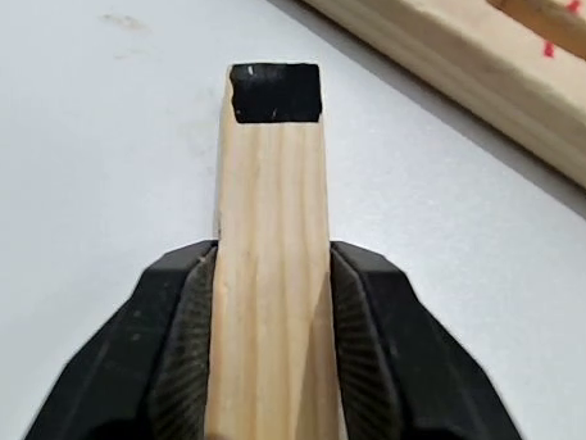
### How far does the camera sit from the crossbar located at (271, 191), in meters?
~0.101 meters

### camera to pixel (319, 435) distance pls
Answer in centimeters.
~7.7 centimeters

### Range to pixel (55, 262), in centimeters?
~10.4 centimeters

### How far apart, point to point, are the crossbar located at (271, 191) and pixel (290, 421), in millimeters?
~54 millimeters

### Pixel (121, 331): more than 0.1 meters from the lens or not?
No

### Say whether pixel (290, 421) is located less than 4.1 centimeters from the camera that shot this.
No

